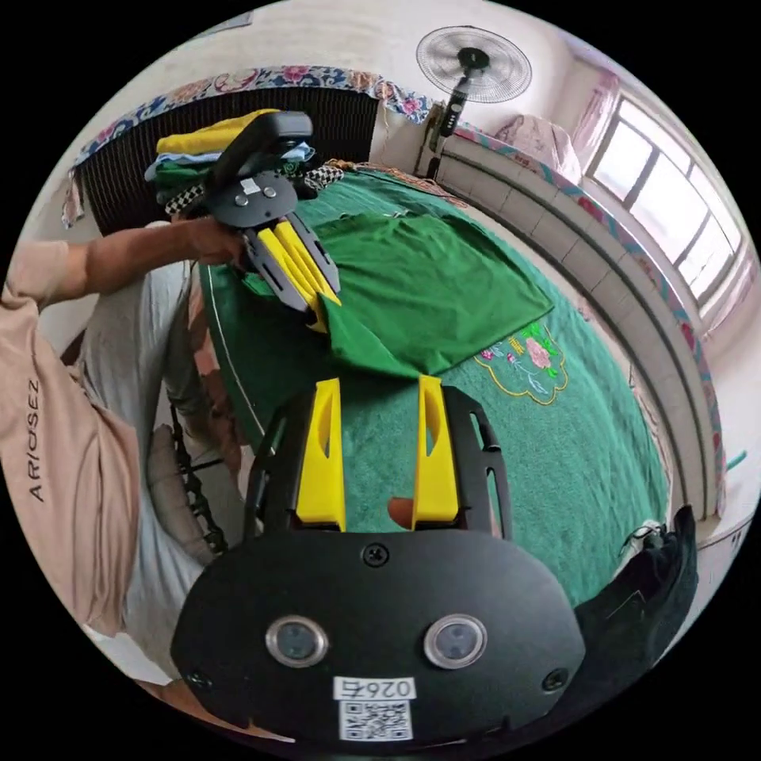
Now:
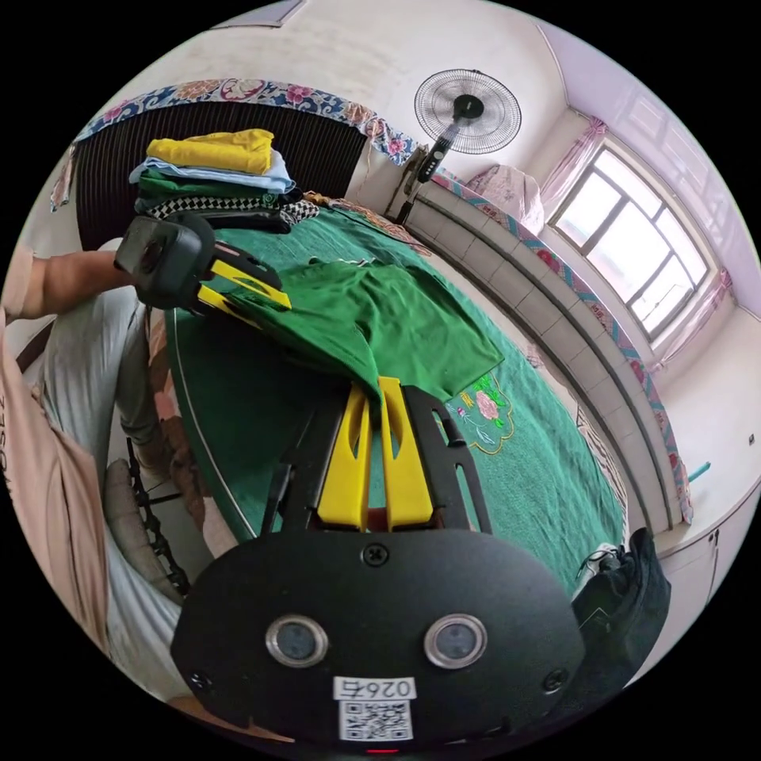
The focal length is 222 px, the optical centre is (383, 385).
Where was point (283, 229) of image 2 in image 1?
[310, 195]
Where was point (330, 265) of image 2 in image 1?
[361, 216]
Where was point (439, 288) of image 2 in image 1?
[479, 235]
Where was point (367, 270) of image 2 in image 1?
[400, 220]
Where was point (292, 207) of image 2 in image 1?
[315, 173]
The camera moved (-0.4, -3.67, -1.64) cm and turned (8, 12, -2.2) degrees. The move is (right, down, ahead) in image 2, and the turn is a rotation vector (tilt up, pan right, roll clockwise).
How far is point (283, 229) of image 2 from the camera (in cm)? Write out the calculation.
In image 1: (310, 195)
Lens distortion: too large to triangulate
Depth ≈ 50.8 cm
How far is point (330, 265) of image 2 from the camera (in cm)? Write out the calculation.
In image 1: (361, 216)
Lens distortion: too large to triangulate
Depth ≈ 45.9 cm
